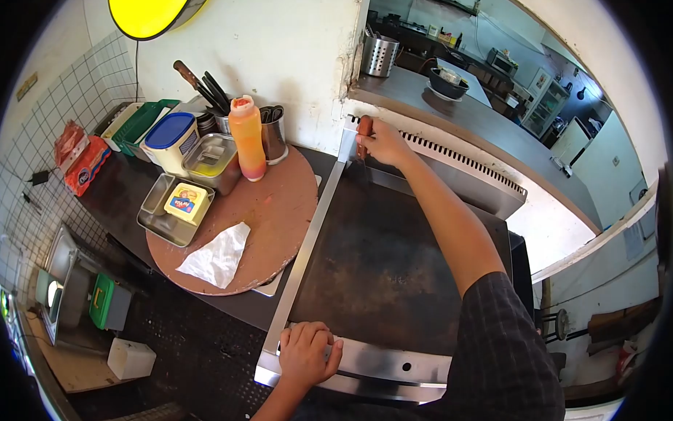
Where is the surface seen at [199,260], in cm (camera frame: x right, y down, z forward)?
(-35.5, 12.8, 49.2)

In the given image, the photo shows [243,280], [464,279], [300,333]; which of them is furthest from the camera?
[243,280]

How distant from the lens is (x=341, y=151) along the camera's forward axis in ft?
2.03

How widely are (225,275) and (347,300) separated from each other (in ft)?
1.00

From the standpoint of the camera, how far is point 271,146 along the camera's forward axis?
64.9 centimetres

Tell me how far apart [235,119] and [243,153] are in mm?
108

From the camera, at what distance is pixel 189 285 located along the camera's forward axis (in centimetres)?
47.5

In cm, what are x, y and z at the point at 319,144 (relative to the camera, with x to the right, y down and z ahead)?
(-5.7, -22.9, 74.9)

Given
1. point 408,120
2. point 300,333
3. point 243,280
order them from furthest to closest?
point 408,120
point 243,280
point 300,333

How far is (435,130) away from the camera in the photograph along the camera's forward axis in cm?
57.2

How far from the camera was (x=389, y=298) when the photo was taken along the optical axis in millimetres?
460

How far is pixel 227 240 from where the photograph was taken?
1.727ft

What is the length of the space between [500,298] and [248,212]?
61.3cm

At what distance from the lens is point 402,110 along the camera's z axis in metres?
0.55

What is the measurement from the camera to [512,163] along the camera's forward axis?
1.724 ft

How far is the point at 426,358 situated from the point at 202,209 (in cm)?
70.2

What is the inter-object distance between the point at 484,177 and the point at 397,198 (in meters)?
0.27

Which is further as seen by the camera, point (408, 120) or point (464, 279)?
point (408, 120)

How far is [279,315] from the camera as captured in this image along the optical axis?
384 mm

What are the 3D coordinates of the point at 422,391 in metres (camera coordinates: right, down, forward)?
(0.188, 0.380, 0.333)

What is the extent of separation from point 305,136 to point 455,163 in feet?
1.59

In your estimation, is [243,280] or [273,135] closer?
[243,280]
